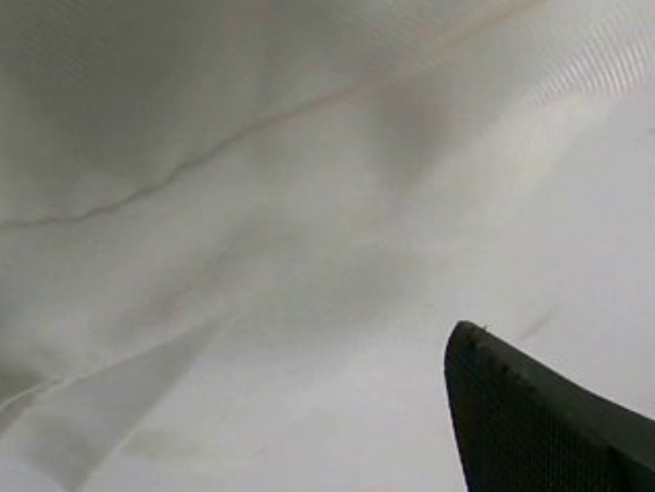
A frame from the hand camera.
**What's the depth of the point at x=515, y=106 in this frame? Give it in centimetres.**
From the viewpoint of this photo, the point at x=515, y=106 is 17.4 cm away.

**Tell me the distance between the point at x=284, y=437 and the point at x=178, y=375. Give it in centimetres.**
The distance separating the point at x=284, y=437 and the point at x=178, y=375 is roughly 5.7 cm.

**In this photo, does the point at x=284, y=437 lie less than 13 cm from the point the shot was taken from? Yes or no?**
No

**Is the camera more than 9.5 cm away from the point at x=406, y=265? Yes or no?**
Yes

